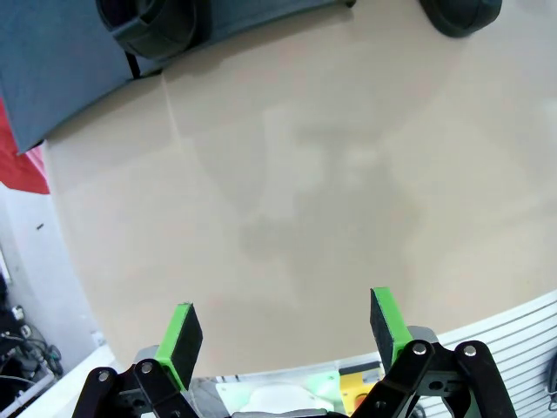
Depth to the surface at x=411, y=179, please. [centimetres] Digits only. 30.4
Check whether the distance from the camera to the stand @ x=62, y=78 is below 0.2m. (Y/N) N
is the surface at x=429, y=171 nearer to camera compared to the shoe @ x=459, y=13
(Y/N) N
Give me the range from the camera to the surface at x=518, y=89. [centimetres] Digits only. 26.1
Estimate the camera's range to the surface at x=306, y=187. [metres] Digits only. 0.324
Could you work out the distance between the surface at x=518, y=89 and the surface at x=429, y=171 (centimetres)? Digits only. 15.4
